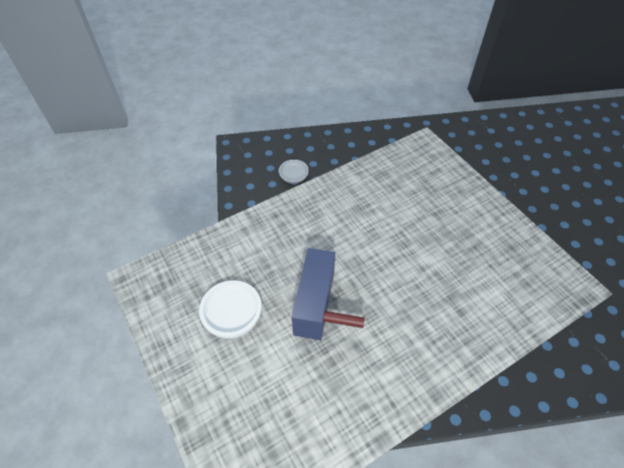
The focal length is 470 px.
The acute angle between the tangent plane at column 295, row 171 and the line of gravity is 89 deg.
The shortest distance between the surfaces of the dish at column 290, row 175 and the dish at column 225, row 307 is 0.21 meters.
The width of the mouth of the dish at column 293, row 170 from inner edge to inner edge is 0.05 meters.
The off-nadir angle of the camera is 36 deg.
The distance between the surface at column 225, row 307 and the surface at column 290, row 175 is 0.27 meters.
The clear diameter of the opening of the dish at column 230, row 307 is 0.07 meters.
